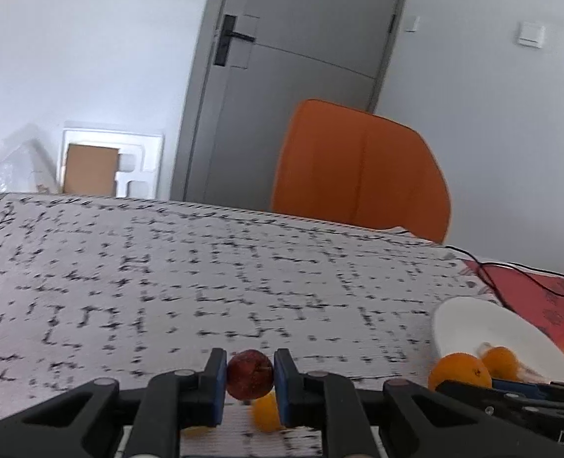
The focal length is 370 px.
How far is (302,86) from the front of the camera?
1527mm

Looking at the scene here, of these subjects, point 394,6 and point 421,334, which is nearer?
point 421,334

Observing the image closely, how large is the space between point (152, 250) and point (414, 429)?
0.30 meters

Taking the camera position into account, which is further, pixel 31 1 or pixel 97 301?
pixel 31 1

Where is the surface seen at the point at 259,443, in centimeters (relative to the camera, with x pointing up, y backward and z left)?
(-11.9, -18.1, 1.1)

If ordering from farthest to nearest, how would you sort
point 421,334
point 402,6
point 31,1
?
point 402,6
point 31,1
point 421,334

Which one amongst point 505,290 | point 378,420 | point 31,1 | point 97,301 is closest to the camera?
point 378,420

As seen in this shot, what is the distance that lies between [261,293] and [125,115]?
4.479 ft

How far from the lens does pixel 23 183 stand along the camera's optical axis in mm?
1163

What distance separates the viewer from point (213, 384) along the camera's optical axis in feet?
0.32

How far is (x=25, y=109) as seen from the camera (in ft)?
4.10

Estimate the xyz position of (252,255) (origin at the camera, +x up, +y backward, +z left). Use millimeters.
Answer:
(-26, -366, 30)

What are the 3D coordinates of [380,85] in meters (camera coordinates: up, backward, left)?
(0.671, -1.589, -0.458)

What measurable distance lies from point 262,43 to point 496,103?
933 millimetres

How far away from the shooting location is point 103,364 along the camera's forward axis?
0.20 m

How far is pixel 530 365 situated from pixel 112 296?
401 mm

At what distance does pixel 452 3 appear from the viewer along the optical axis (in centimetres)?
112.0

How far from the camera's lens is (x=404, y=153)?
2.640 feet

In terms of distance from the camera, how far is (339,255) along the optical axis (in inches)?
16.36

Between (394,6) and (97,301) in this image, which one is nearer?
(97,301)

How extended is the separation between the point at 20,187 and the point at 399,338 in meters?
1.42

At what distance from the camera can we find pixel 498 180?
0.97 m

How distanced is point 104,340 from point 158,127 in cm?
140.1
